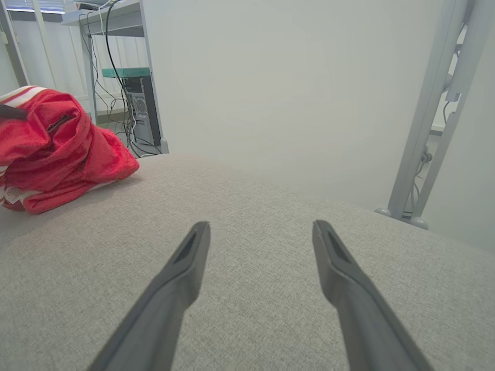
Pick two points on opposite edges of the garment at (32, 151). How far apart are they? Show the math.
Real span ≈ 14.5 cm
Edge pixels: (32, 213), (33, 86)
Span in the image = √((33 - 32)² + (213 - 86)²) = 127 px
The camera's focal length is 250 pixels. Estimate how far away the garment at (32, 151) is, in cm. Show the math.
Distance = focal length · real span / span in the image = 250 · 14.5 / 127 = 28.5 cm
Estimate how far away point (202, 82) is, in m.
0.808
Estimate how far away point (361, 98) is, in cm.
52.2
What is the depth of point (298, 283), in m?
0.198
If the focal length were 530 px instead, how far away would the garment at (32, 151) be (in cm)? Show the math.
Distance = focal length · real span / span in the image = 530 · 14.5 / 127 = 60.5 cm
